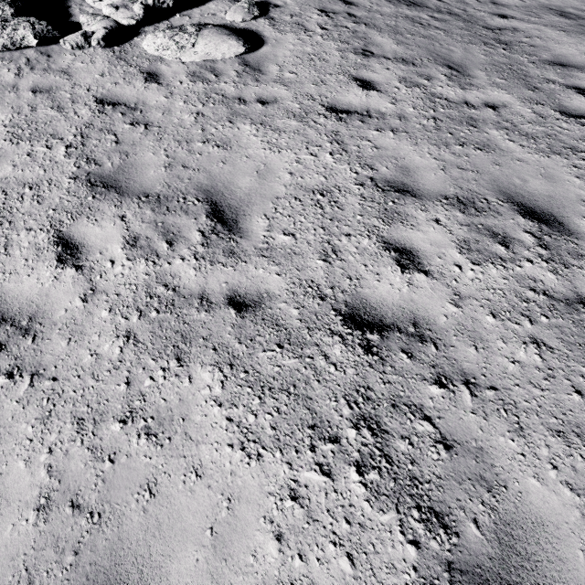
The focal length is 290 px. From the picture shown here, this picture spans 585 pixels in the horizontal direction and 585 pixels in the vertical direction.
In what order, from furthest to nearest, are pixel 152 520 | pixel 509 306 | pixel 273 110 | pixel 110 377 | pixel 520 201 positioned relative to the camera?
1. pixel 273 110
2. pixel 520 201
3. pixel 509 306
4. pixel 110 377
5. pixel 152 520

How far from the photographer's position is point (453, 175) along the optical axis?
4.25 meters

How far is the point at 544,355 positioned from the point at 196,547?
3434 millimetres

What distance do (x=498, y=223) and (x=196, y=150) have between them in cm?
448

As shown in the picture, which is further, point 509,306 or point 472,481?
point 509,306

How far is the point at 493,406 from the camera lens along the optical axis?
8.41ft

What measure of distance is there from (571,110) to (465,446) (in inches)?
255

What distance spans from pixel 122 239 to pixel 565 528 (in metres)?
5.01

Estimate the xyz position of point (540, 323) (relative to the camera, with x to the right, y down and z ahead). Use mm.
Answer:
(2555, 315, 3012)

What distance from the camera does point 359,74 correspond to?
5820 millimetres

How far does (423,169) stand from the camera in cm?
432

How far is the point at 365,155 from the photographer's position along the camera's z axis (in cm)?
450

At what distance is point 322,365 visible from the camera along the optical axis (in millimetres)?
2816

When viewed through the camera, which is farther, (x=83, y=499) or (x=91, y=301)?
(x=91, y=301)

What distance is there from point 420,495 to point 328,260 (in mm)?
2391

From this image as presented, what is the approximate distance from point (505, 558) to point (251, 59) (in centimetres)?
817

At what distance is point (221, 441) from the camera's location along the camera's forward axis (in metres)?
2.48

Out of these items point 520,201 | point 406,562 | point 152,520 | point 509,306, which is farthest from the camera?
point 520,201

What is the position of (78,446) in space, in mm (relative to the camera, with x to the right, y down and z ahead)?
(-1846, 1327, 2520)

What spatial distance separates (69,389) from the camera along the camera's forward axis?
9.12 ft

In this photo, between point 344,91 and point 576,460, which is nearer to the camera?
point 576,460

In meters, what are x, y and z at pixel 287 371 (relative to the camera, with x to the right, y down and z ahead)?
(-0.05, 0.75, 2.79)

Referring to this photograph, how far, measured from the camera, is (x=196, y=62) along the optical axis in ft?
19.6
